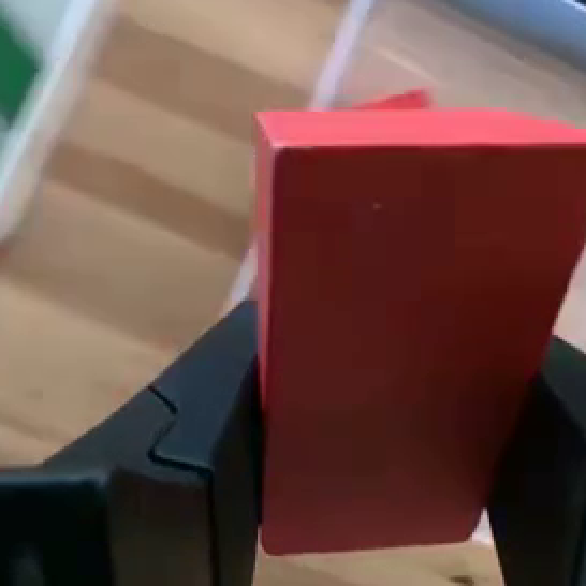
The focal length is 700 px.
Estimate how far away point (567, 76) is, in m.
0.322
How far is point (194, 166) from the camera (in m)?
0.285
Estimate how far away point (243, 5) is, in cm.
29.5
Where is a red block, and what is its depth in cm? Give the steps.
Position in the image: (423, 318)
Edge pixels: (258, 322), (552, 326)
Apparent size = √((552 - 258)² + (326 - 322)²) = 294 px
Actual size ≈ 3.1 cm
Distance = focal length · actual size / apparent size = 700 · 3.1 / 294 = 7.4 cm
